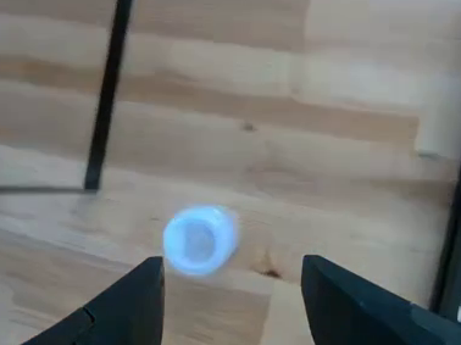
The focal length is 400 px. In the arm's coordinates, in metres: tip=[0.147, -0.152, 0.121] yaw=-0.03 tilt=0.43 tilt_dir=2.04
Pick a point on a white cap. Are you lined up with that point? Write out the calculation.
White cap: pixel (200, 232)
Where the gripper would land: (267, 238)
Offset right in the picture ≈ -0.028 m
Offset up in the picture ≈ 0.006 m
Picture right, in the arm's axes = (cos(yaw), sin(yaw)) = (cos(-0.03), sin(-0.03)) = (1.000, -0.030)
Picture up, in the arm's axes = (-sin(yaw), cos(yaw)) = (0.030, 1.000)
Move = offset right × picture right + offset up × picture up = -0.028 × (1.000, -0.030) + 0.006 × (0.030, 1.000) = (-0.028, 0.007) m
Target = tip + move = (0.147, -0.152) + (-0.028, 0.007) = (0.119, -0.145) m
Length of the move = √((-0.028)² + 0.007²) = 0.029 m
Lined up (within 0.02 m)? 0.029 ≥ 0.02, so no
